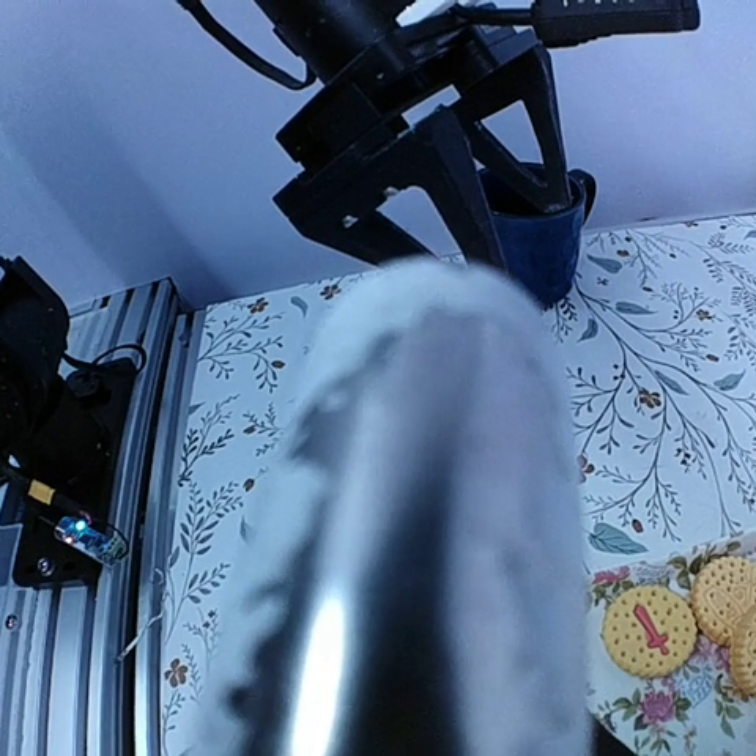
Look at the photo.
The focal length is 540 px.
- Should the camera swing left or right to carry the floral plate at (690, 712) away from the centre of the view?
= left
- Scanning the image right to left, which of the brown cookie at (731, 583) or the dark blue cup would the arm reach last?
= the dark blue cup
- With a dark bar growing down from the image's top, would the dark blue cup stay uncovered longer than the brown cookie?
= no
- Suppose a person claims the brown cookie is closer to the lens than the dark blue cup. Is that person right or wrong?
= right
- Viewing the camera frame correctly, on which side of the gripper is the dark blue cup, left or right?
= right
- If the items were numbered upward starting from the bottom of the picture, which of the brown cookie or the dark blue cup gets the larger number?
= the dark blue cup
